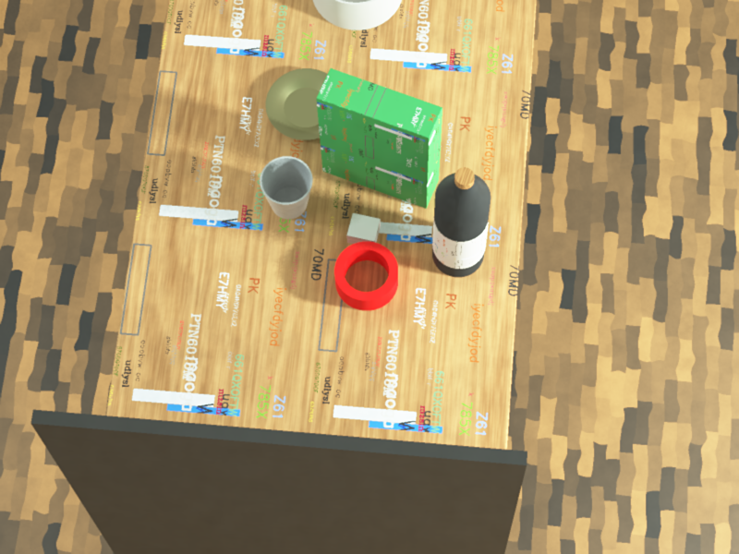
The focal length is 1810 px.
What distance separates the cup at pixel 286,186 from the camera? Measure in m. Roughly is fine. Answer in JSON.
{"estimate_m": 3.1}
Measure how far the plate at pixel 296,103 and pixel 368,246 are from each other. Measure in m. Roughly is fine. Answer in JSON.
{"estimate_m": 0.3}
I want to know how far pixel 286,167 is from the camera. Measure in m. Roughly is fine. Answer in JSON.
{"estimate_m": 3.0}
